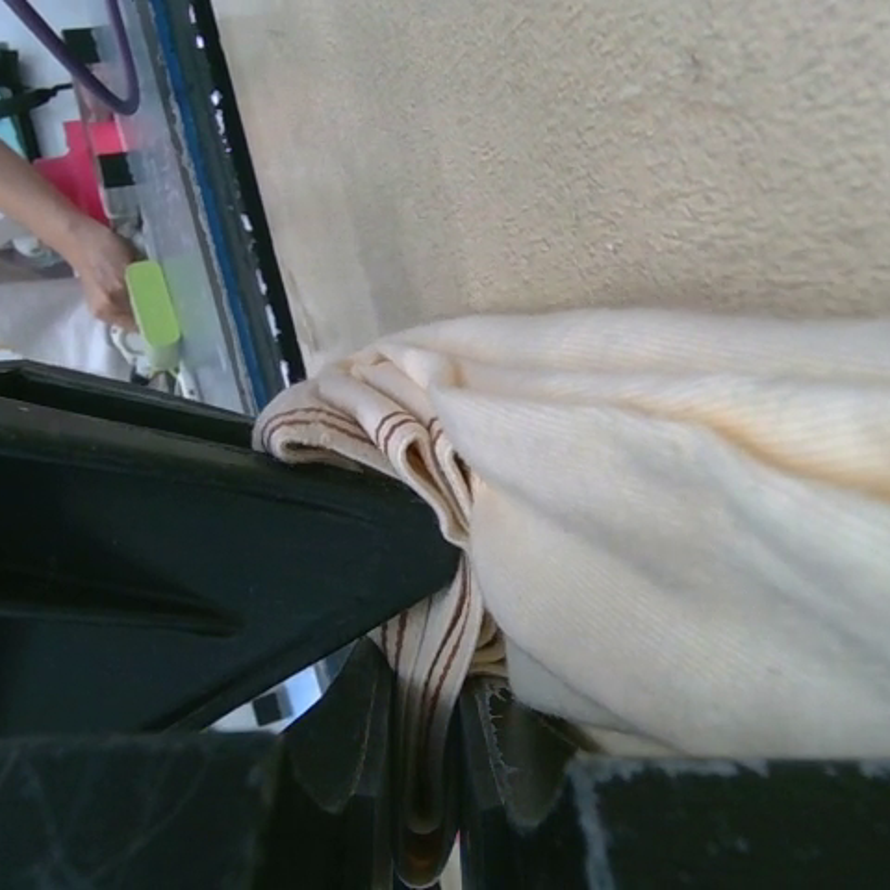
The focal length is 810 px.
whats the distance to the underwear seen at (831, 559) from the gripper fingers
9.6 centimeters
